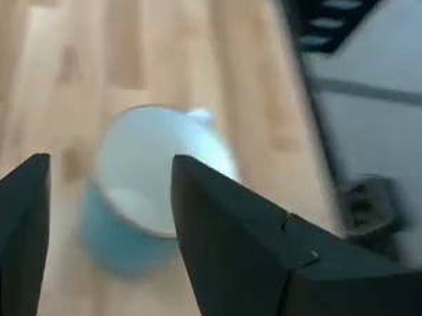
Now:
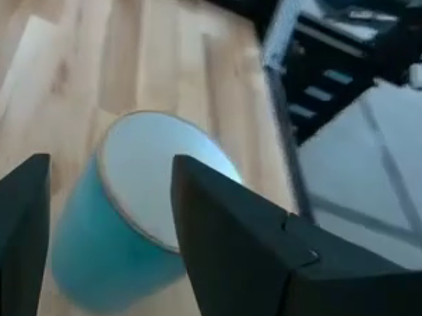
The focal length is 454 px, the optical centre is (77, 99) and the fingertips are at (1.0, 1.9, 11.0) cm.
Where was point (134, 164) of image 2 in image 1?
[139, 159]
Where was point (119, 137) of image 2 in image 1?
[121, 133]
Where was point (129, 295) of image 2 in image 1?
[157, 262]
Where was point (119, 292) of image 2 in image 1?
[148, 260]
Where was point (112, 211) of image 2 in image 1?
[113, 212]
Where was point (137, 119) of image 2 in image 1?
[137, 115]
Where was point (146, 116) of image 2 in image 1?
[145, 111]
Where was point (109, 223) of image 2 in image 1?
[114, 219]
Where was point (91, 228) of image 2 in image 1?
[102, 222]
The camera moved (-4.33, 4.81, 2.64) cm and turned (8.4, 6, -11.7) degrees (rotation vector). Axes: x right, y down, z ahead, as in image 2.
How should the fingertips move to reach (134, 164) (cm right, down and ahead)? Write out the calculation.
In image 1: (139, 159)
Lens distortion: small
With the camera's turn undone = (139, 159) rotated by (-8.4, -6, 11.7) degrees = (72, 234)
Disparity in y = 234 - 164 = 70 px
Pixels from centre = 234 - 99 = 135 px
Depth = (focal length * move down - pixels from centre * move ahead) / disparity = (454 * 4.81 - 135 * 2.64) / 70 = (2183.74 - 356.4) / 70 = 1827.34 / 70 = 26.1 cm
Right of the camera = (x - centre x) * depth / focal length = (134 - 77) * 26.1 / 454 = 3.3 cm
Down from the camera = (y - centre y) * depth / focal length = (164 - 99) * 26.1 / 454 = 3.7 cm
From the fingertips = (right, down, depth) - fingertips = (3.3, 3.7, 26.1) - (1.0, 1.9, 11.0) = (2.3, 1.8, 15.1) cm
Between the fingers? no
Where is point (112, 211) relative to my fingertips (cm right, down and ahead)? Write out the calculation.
In image 1: (113, 212)
Lens distortion: small
With the camera's turn undone = (113, 212) rotated by (-8.4, -6, 11.7) degrees = (34, 286)
Disparity in x = 34 - 112 = -78 px
Pixels from centre = 34 - 77 = -43 px
Depth = (focal length * move right - pixels from centre * move ahead) / disparity = (454 * (-4.33) - (-43) * 2.64) / (-78) = (-1965.82 - (-113.52)) / (-78) = -1852.3 / (-78) = 23.7 cm
Right of the camera = (x - centre x) * depth / focal length = (112 - 77) * 23.7 / 454 = 1.8 cm
Down from the camera = (y - centre y) * depth / focal length = (211 - 99) * 23.7 / 454 = 5.8 cm
From the fingertips = (right, down, depth) - fingertips = (1.8, 5.8, 23.7) - (1.0, 1.9, 11.0) = (0.8, 3.9, 12.7) cm
Between the fingers? no
